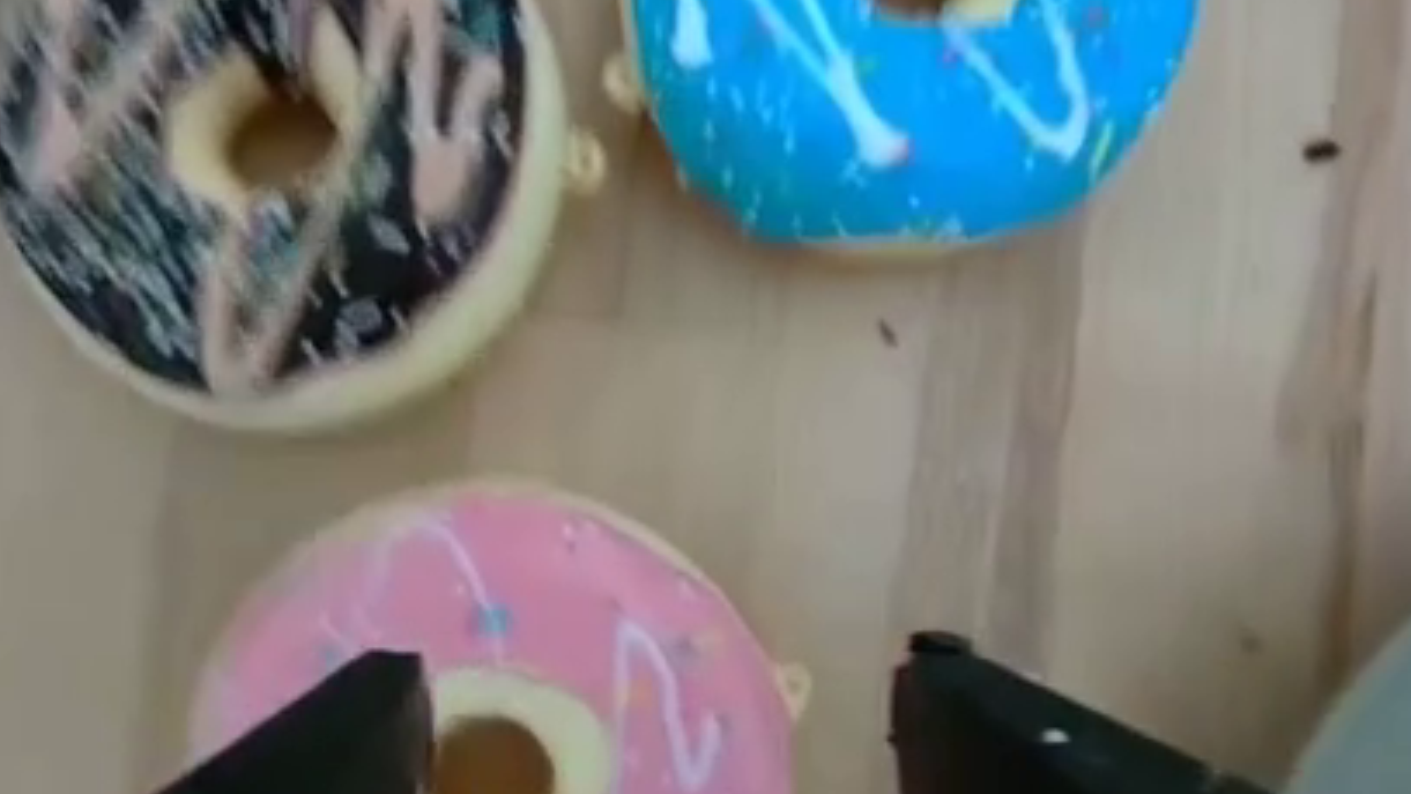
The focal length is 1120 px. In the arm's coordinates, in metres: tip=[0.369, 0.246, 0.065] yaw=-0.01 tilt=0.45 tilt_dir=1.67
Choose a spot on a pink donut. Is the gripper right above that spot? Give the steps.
Pink donut: pixel (497, 771)
Spot straight below the gripper: (650, 653)
Offset right in the image ≈ -0.021 m
Offset up in the image ≈ -0.016 m
Image right, in the arm's axes = (cos(yaw), sin(yaw)) = (cos(-0.01), sin(-0.01)) = (1.000, -0.010)
Image up, in the arm's axes = (-sin(yaw), cos(yaw)) = (0.010, 1.000)
Move = offset right × image right + offset up × image up = -0.021 × (1.000, -0.010) + (-0.016) × (0.010, 1.000) = (-0.021, -0.016) m
Goal = tip + move = (0.369, 0.246) + (-0.021, -0.016) = (0.348, 0.230) m
Distance to move = √((-0.021)² + (-0.016)²) = 0.026 m
Lined up (within 0.02 m)? 0.026 ≥ 0.02, so no
